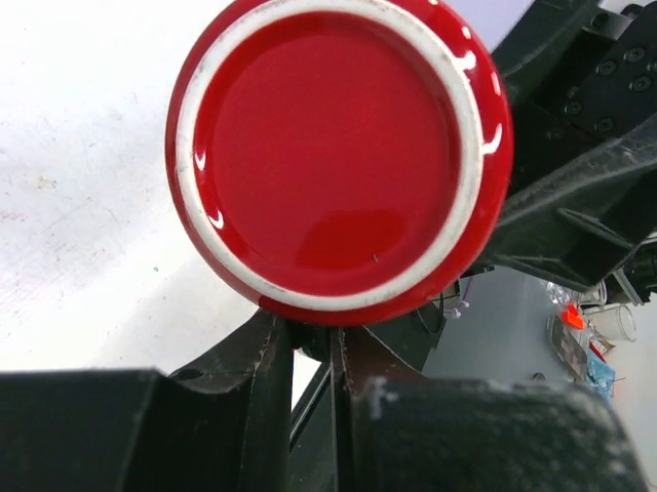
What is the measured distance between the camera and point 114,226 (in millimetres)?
400

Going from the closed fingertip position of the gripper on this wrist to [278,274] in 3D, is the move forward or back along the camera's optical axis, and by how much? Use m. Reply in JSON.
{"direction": "back", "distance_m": 0.053}

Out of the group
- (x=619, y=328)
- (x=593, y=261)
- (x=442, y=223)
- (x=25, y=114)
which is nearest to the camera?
(x=442, y=223)

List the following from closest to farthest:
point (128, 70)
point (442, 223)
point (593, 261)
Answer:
point (442, 223), point (593, 261), point (128, 70)

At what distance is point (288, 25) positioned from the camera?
0.296ft

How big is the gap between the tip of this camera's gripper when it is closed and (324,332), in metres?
0.037

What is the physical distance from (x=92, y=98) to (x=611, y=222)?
0.470 meters

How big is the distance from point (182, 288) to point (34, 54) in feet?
0.904

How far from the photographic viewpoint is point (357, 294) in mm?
92

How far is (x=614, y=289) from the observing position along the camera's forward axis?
1295mm

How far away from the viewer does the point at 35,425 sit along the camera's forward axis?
32mm

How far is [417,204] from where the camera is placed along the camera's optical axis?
9.2cm

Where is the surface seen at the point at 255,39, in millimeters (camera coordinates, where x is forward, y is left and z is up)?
(92, 16, 49)

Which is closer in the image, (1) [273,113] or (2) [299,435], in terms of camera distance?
(1) [273,113]

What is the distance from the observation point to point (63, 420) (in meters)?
0.032

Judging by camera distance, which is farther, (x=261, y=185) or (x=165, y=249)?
(x=165, y=249)

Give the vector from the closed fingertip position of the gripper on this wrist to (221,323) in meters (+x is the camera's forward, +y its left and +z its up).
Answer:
(0.290, 0.110, -0.062)

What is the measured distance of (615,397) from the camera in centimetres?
204.5

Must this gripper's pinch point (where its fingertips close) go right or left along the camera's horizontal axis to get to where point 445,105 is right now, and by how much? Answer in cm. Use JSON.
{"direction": "right", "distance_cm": 3.0}

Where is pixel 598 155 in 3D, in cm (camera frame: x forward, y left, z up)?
(13.0, -8.9, 3.1)

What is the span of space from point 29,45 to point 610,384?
2.531 meters

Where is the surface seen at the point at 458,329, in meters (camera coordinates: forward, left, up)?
(0.687, -0.226, -0.135)

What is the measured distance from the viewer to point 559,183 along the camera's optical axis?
0.129 metres

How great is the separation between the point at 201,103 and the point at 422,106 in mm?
51

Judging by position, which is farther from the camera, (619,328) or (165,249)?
(619,328)

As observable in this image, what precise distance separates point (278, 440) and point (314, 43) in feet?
0.305

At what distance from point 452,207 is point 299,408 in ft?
1.414
